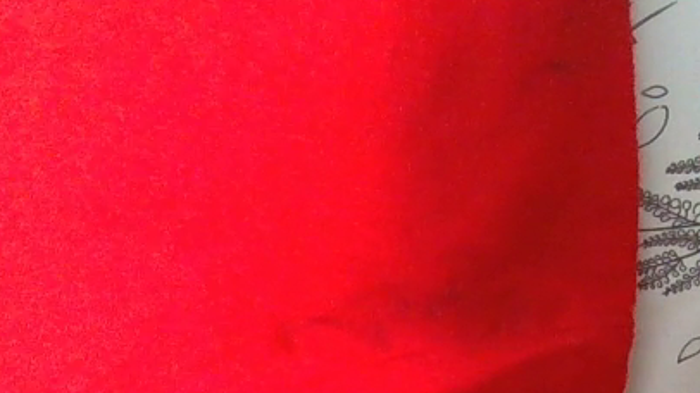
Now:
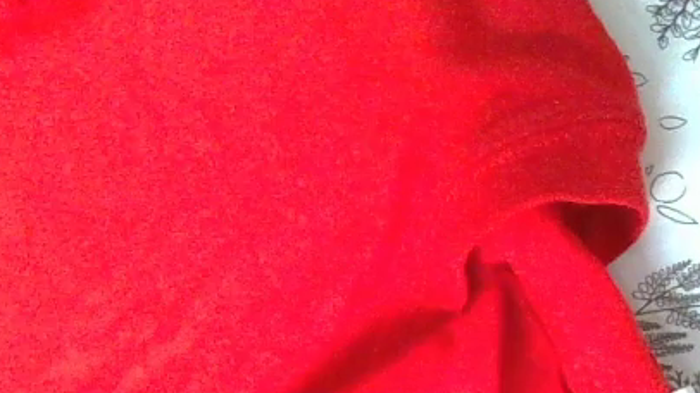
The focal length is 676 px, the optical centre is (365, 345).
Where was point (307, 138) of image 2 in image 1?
out of view
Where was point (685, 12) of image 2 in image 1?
out of view
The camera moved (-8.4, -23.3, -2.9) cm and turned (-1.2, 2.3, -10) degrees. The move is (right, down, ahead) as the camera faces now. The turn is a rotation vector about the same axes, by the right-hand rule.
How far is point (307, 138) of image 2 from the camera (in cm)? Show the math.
Match in image 1: out of view, so can't triangulate
Estimated depth ≈ 21.2 cm
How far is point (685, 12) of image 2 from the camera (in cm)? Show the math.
Match in image 1: out of view, so can't triangulate
Estimated depth ≈ 16.4 cm
